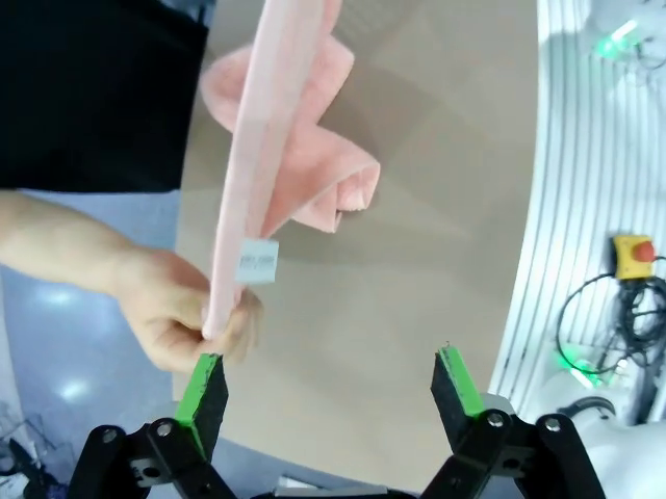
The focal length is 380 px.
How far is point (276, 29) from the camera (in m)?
0.175
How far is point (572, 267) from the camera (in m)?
0.623
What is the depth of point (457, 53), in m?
0.514
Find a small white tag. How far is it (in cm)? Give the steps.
Position in the image: (257, 259)
Endpoints: (255, 284), (260, 240)
Size in the image = √((260 - 255)² + (284 - 240)²) = 44 px
Real size ≈ 2.7 cm
Distance = focal length · real size / size in the image = 380 · 2.7 / 44 = 23.3 cm
